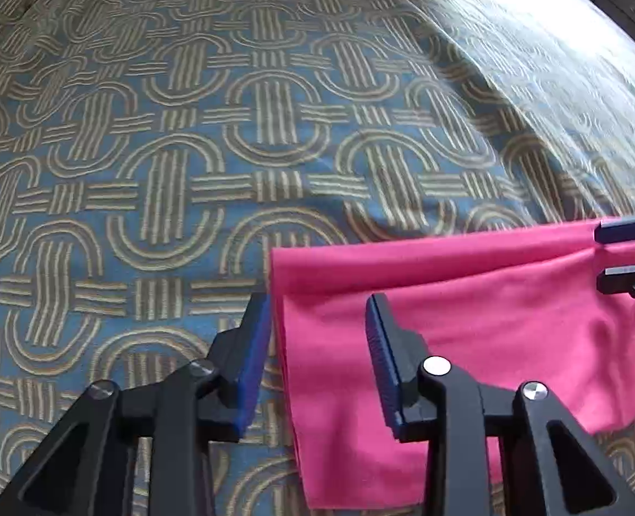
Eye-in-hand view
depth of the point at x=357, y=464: 0.113 m
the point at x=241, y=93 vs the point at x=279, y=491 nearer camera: the point at x=279, y=491
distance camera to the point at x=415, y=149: 0.184 m
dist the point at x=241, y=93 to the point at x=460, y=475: 0.210 m
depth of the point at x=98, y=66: 0.186 m
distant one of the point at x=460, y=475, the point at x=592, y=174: the point at x=592, y=174
